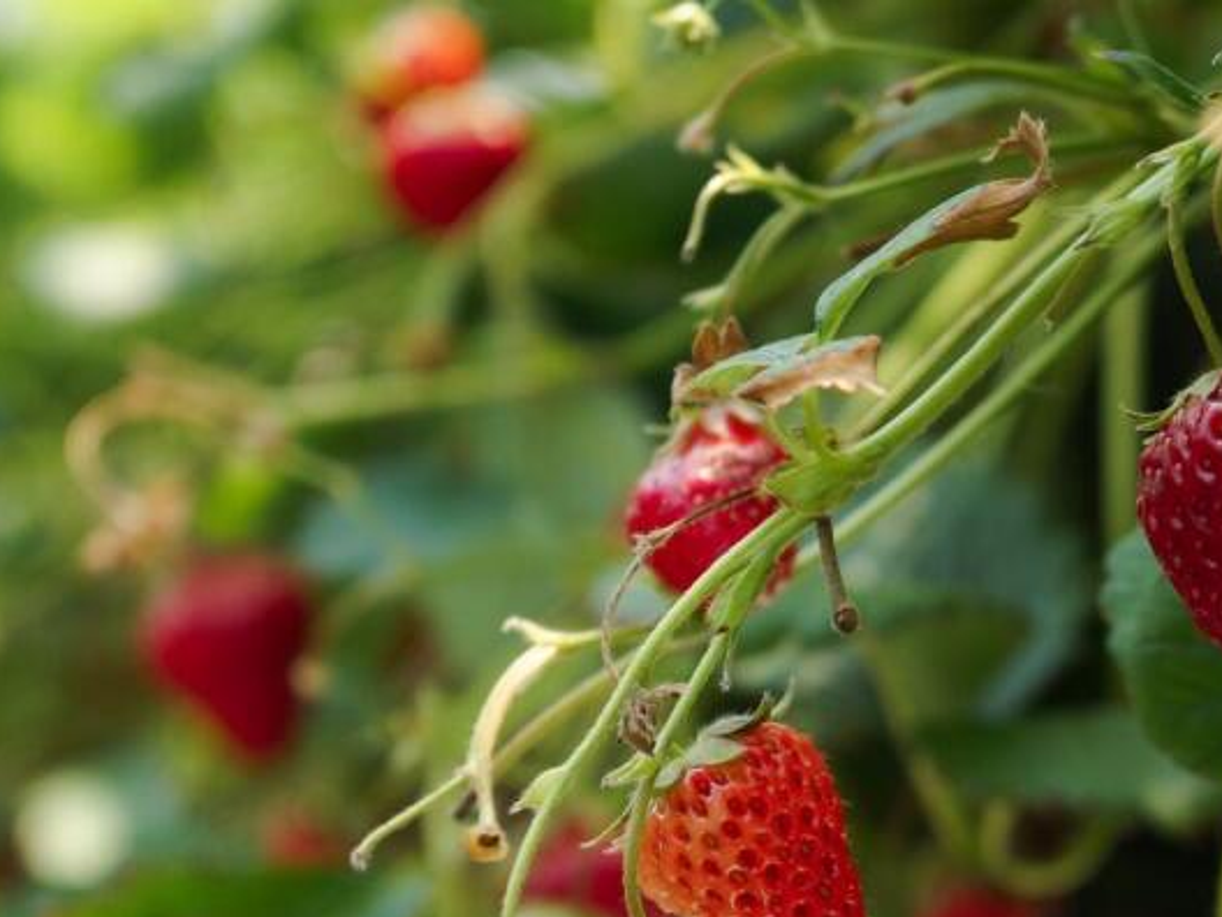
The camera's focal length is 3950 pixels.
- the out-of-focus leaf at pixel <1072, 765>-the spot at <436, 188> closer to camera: out-of-focus leaf at pixel <1072, 765>
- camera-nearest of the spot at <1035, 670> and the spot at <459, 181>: spot at <1035, 670>
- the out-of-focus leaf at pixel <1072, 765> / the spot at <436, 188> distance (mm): 248
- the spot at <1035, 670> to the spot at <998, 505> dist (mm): 34
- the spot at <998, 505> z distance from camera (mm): 721
